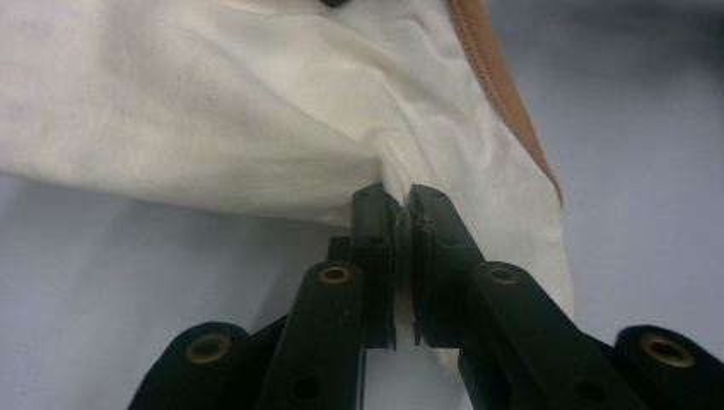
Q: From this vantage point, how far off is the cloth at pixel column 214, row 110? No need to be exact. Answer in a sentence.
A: From the lens, the cloth at pixel column 214, row 110 is about 96 mm away.
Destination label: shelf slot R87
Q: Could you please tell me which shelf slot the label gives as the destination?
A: R87
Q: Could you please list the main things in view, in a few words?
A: Cream cloth with brown trim, black gripper, pale surface
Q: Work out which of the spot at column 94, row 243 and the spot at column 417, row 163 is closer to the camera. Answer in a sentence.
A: Checking the spot at column 94, row 243 against the spot at column 417, row 163, the one with less depth is the spot at column 417, row 163.
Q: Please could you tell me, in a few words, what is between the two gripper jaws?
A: A fold of the cream fabric
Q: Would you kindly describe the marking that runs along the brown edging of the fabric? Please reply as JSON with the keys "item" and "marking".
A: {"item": "brown edging", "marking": "a line of stitching"}
